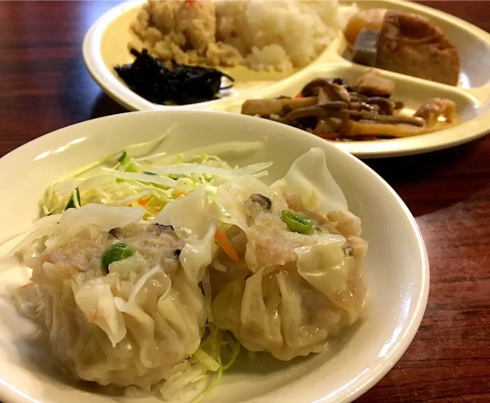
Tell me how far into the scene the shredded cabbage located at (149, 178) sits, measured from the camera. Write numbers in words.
twenty-nine centimetres

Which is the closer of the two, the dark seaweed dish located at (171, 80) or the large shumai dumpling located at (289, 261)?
the large shumai dumpling

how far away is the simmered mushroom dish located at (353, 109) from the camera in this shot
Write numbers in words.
thirty-eight centimetres

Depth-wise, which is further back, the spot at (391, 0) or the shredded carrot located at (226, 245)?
the spot at (391, 0)

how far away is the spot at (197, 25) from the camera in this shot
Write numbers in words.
forty-five centimetres

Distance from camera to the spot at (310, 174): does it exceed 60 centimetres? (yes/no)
no

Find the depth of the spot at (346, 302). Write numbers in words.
twenty-three centimetres

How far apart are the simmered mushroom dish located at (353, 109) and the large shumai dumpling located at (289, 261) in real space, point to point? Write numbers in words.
seventeen centimetres

